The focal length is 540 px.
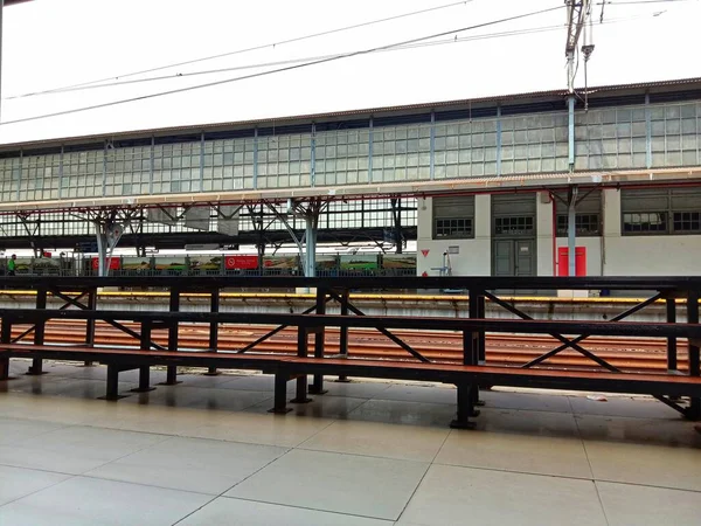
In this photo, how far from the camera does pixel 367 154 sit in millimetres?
26000

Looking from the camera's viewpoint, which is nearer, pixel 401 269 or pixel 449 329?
pixel 449 329

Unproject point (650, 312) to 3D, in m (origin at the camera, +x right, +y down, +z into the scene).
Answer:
(8.32, 1.38, 14.87)

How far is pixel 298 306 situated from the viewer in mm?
18469

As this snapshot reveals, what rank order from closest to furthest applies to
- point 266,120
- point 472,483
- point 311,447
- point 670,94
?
point 472,483 < point 311,447 < point 670,94 < point 266,120

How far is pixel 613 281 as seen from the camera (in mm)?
5051

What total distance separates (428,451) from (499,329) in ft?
4.15

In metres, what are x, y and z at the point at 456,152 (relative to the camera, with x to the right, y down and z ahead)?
(4.91, -5.13, 24.89)

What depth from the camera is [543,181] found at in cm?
1852

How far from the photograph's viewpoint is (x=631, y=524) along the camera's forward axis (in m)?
2.98

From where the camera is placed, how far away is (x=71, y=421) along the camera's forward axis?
5.29 meters

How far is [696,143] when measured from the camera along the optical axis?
22.1 m

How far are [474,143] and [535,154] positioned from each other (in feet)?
8.96

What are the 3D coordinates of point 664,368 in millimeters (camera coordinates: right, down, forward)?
(4529, 1526, 7730)

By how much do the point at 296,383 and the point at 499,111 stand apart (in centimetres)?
2088

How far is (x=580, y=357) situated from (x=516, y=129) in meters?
17.5

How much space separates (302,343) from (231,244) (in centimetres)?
3000

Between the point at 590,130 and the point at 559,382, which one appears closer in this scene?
the point at 559,382

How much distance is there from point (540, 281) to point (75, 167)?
3180cm

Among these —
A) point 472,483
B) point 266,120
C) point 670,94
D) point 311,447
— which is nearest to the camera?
point 472,483

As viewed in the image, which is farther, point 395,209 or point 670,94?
point 395,209

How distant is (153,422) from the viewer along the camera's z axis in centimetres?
527

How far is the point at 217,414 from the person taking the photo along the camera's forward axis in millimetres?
5598
